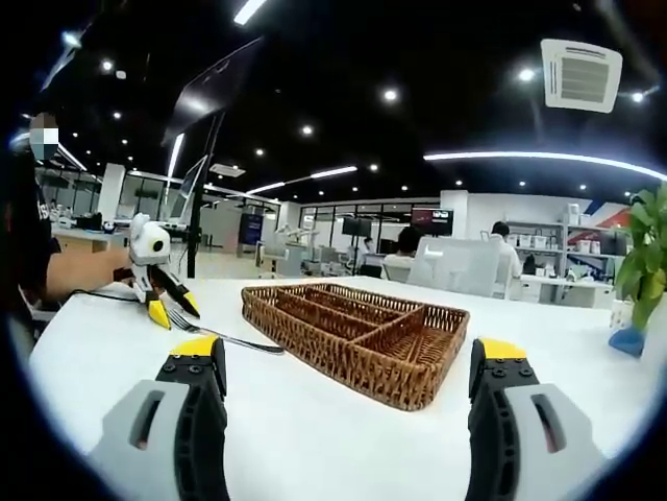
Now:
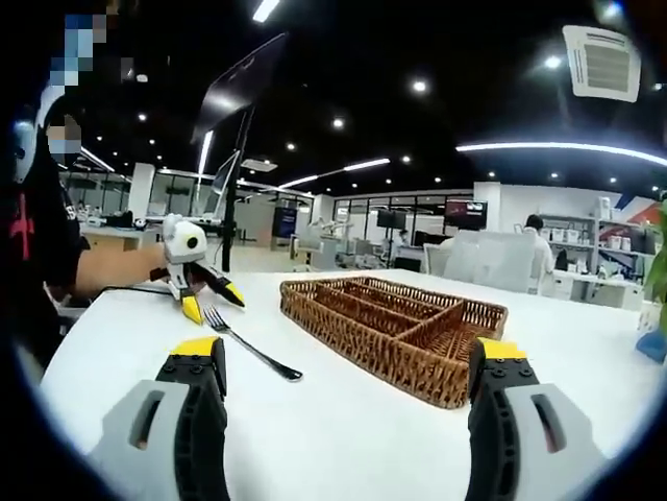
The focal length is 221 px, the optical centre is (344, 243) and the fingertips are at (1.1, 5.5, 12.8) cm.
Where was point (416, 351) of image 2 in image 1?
[371, 354]
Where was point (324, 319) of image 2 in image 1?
[283, 324]
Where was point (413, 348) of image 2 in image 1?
[369, 351]
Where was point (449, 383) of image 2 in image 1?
[407, 385]
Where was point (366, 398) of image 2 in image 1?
[326, 401]
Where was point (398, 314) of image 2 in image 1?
[358, 319]
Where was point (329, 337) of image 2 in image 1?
[289, 342]
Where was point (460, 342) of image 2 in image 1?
[420, 346]
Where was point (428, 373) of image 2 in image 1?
[386, 375]
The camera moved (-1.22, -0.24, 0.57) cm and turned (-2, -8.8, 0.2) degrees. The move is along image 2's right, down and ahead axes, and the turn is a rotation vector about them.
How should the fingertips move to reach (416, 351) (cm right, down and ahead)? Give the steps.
Same point in image 1: (371, 354)
Lens distortion: too large to triangulate
Depth by eye ≈ 18.3 cm
Right of the camera ≈ 6.8 cm
Down from the camera ≈ 10.2 cm
Offset = (right, down, depth) - fingertips = (6.8, 10.2, 18.3) - (1.1, 5.5, 12.8) = (5.7, 4.7, 5.5) cm
Between the fingers? no
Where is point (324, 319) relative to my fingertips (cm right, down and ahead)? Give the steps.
Same point in image 1: (283, 324)
Lens distortion: small
Corrected for the turn = (283, 324) rotated by (2, 8.8, -0.2) degrees = (319, 313)
Disparity in y = 313 - 319 = -6 px, too small to triangulate
Depth by eye ≈ 29.2 cm
Right of the camera ≈ -2.8 cm
Down from the camera ≈ 10.6 cm
Offset = (right, down, depth) - fingertips = (-2.8, 10.6, 29.2) - (1.1, 5.5, 12.8) = (-3.9, 5.1, 16.4) cm
Between the fingers? no
